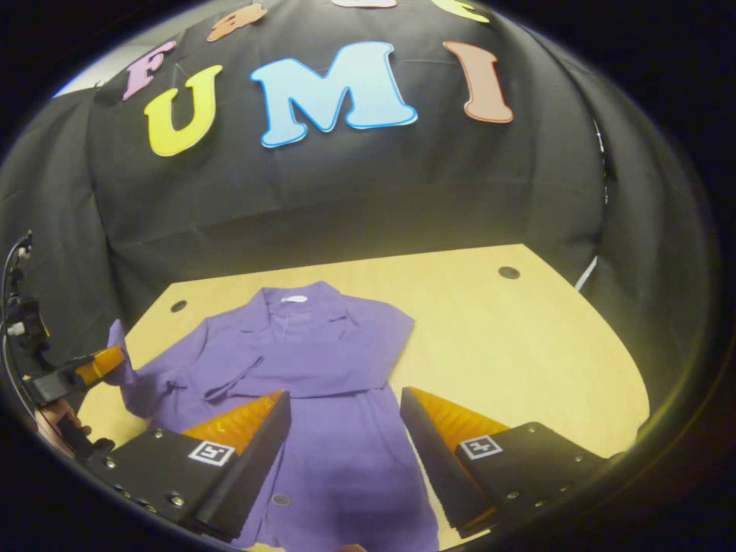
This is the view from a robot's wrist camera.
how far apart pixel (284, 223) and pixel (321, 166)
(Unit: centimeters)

18.5 cm

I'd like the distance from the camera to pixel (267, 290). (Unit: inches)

20.1 in

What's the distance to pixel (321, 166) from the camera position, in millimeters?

493 mm

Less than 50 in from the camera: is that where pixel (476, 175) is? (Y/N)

Y

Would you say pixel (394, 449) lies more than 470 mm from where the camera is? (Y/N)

N

